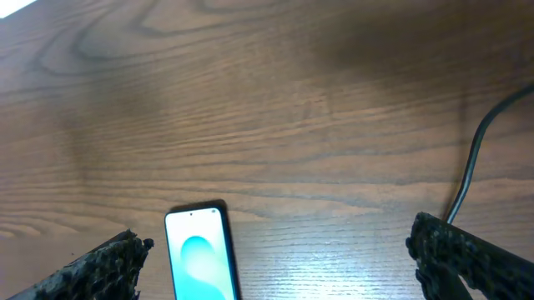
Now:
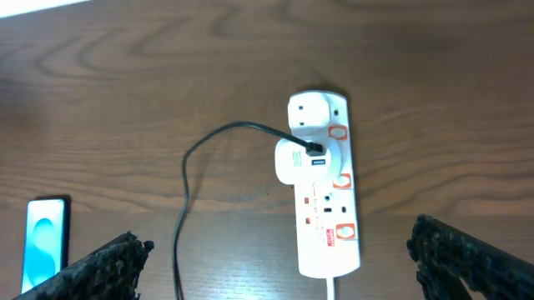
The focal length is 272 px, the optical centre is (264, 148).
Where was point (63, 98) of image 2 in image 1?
[183, 64]
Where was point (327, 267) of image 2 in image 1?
out of view
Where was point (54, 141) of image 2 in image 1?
[182, 126]
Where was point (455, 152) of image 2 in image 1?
out of view
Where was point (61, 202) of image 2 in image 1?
[215, 211]
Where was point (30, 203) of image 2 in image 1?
[168, 217]
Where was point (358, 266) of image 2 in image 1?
out of view
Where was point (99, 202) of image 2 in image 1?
[275, 206]
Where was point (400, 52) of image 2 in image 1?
out of view
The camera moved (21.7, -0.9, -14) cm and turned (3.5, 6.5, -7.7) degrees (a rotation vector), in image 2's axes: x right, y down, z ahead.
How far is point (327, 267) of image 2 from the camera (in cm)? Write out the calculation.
Same point in image 1: out of view, so can't triangulate
Estimated depth ≈ 29.3 cm
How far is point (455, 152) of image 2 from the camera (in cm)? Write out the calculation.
Same point in image 1: out of view, so can't triangulate
Estimated depth ≈ 30.4 cm
